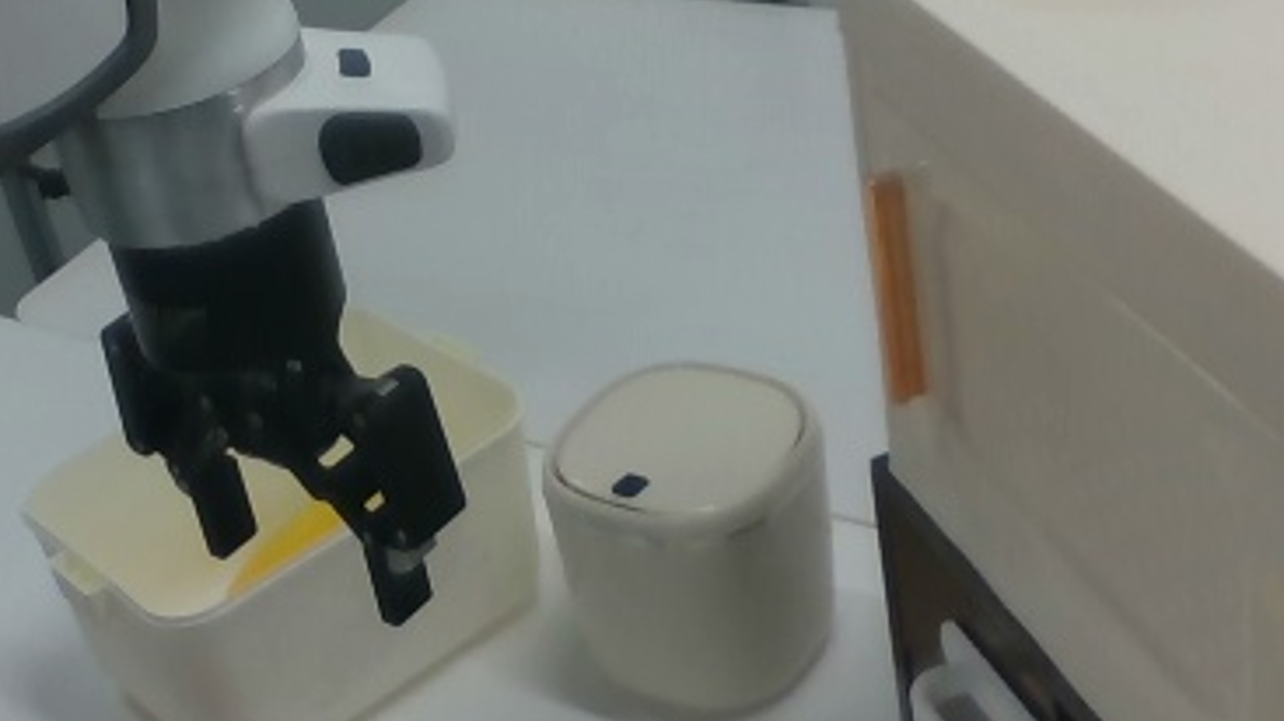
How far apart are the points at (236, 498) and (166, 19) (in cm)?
24.0
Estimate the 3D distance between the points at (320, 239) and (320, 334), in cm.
3.2
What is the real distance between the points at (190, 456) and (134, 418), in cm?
3.5
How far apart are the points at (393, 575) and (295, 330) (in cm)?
10.2
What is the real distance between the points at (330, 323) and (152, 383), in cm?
10.5
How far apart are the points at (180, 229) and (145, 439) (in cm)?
15.4
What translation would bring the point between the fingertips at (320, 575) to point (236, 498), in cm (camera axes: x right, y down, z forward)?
-3.3, -2.8, 2.0
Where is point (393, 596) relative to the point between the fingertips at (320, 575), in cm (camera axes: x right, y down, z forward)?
2.7, 0.4, -4.3
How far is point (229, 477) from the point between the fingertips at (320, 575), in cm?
5.3
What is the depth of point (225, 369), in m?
0.71
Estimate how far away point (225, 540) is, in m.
0.82
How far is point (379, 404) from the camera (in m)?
0.70
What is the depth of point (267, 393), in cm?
73.6
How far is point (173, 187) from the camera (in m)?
0.67
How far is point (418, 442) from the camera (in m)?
0.72
